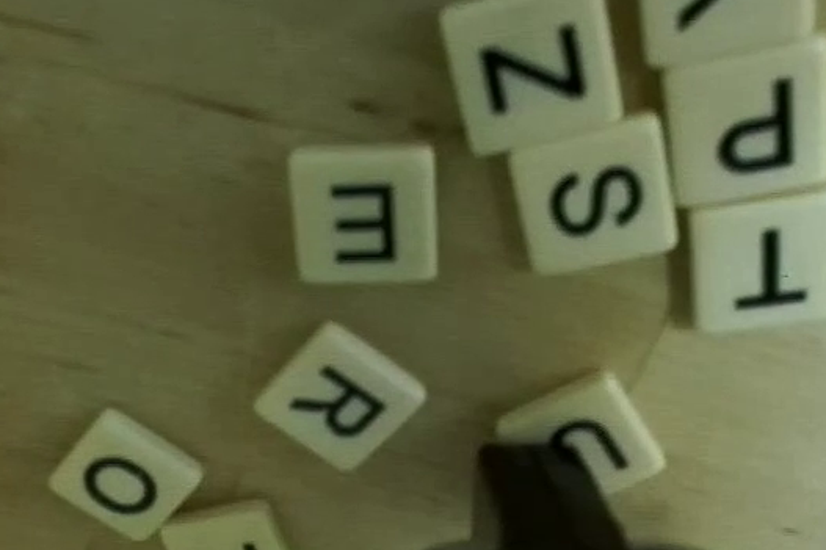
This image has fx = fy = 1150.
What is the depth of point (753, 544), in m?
0.18
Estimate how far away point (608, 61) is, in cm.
13.6
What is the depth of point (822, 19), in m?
0.14
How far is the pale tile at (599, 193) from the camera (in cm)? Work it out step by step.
Real size ≈ 1.9 cm
Endpoints: (519, 210), (670, 180)
Apparent size = √((670 − 519)² + (210 − 180)²) = 154 px
Depth = focal length × real size ÷ apparent size = 1150 × 1.9 ÷ 154 = 14.2 cm
